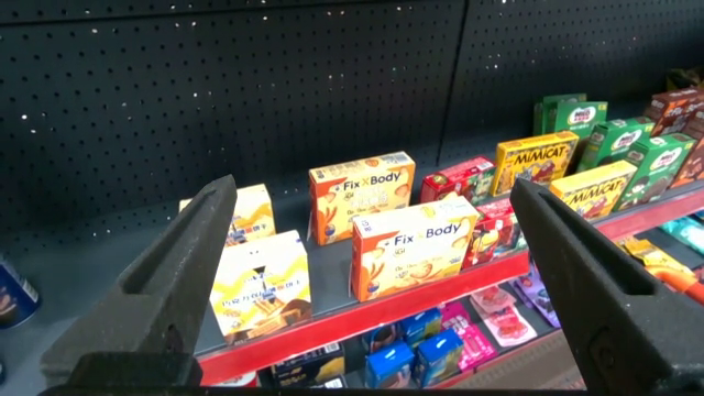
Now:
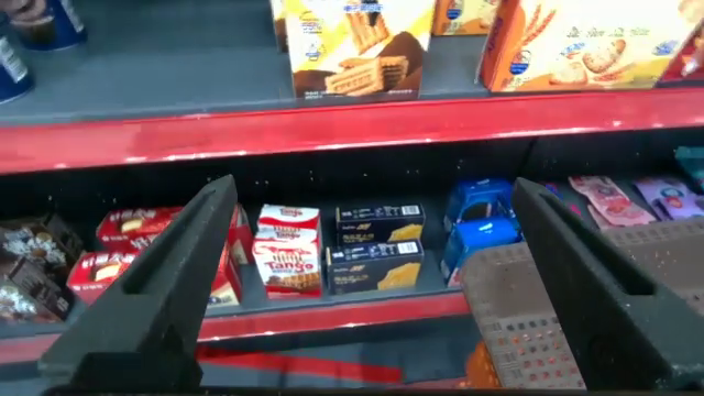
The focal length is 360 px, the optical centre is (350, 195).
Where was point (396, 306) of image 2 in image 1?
out of view
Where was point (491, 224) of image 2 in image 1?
[393, 351]
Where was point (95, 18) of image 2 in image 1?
[42, 271]
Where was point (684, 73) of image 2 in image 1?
[473, 264]
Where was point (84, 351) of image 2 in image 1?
on the gripper
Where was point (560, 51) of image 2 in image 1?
[395, 276]
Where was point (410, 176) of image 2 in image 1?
hidden
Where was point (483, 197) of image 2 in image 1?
hidden
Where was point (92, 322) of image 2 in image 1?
on the gripper
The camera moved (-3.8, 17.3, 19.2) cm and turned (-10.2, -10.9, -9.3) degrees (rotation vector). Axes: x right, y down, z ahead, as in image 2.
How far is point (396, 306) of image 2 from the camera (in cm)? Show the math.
Same point in image 1: out of view, so can't triangulate
Depth ≈ 69.8 cm
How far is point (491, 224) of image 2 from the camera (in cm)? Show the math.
Same point in image 1: (393, 351)
Lens distortion: small
With the camera's turn undone = (393, 351) rotated by (10.2, 10.9, 9.3) degrees = (439, 294)
Shift in y = 294 - 224 = 70 px
Pixels from centre = 294 - 195 = 99 px
Depth = (focal length × move down - pixels from centre × move ahead) / shift = (360 × 17.3 - 99 × 19.2) / 70 = (6228 - 1900.8) / 70 = 4327.2 / 70 = 61.8 cm
